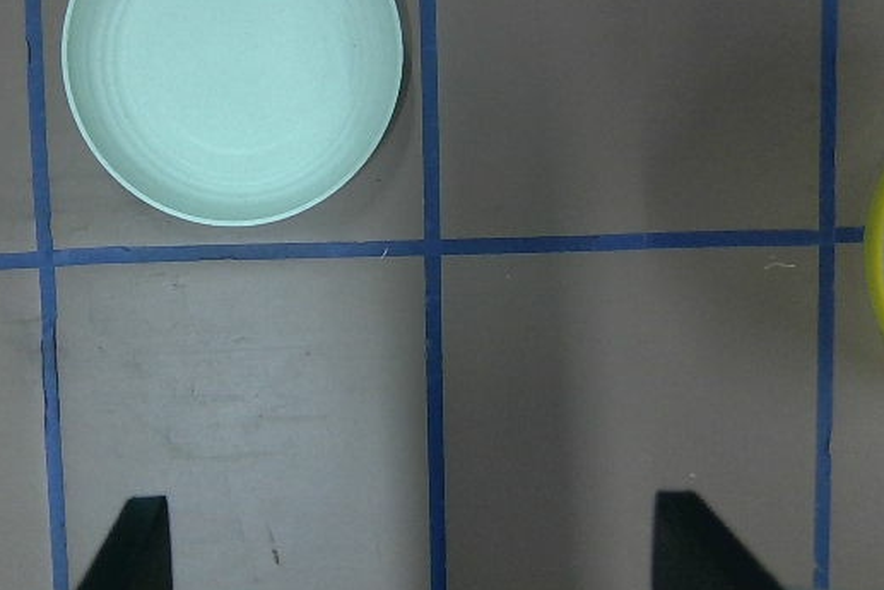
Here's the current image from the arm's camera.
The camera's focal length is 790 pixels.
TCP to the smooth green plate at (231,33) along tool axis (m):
0.339
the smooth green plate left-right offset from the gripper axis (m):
0.082 to the left
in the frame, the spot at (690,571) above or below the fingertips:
below
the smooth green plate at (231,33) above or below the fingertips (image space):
above
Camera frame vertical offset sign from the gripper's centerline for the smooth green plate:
up
